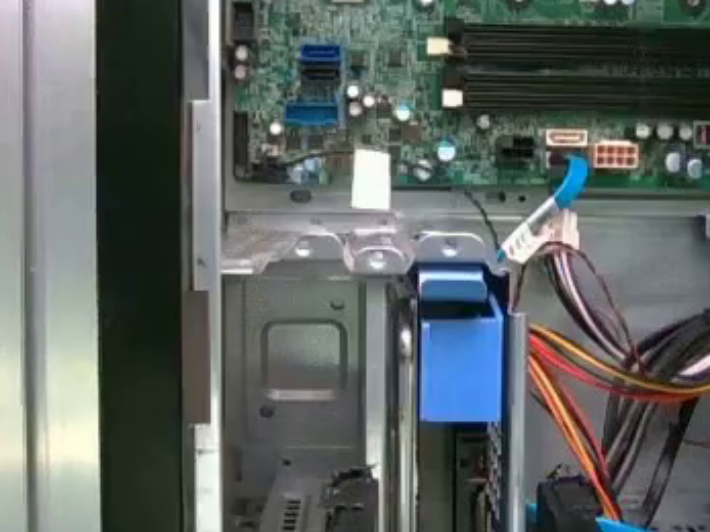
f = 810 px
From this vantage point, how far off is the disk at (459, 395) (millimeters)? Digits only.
206

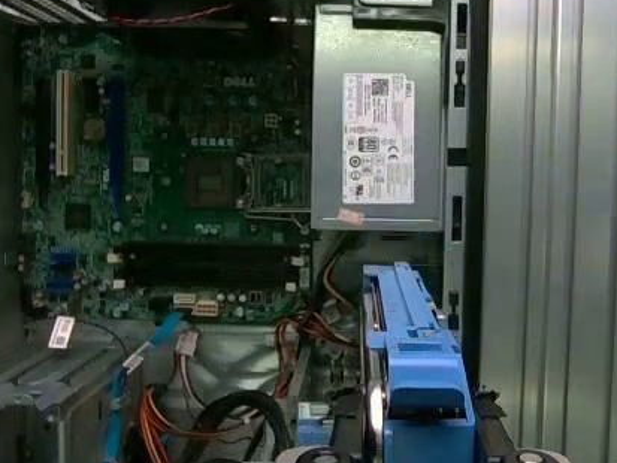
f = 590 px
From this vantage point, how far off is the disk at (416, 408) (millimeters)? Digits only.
135

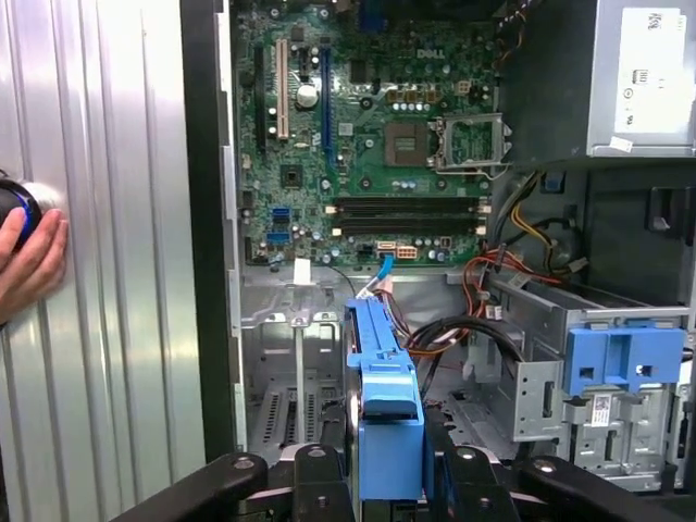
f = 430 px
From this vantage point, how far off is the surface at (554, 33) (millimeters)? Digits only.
325

